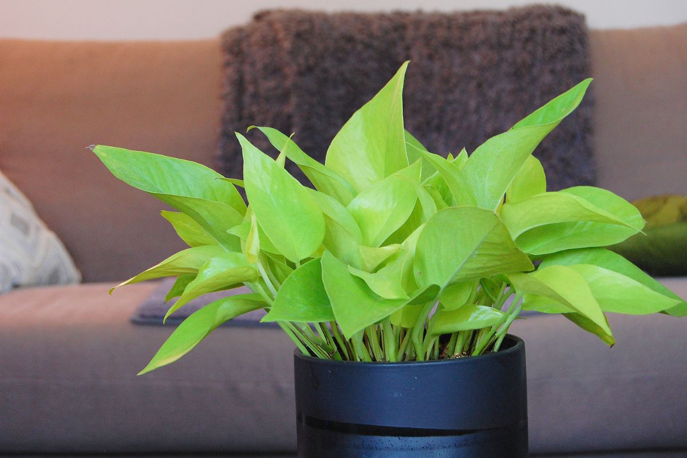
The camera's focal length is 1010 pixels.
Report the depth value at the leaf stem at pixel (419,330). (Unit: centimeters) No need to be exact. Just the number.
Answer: 63
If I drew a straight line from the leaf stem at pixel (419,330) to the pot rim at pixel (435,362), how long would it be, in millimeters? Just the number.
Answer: 41
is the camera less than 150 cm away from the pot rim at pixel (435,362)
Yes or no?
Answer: Yes
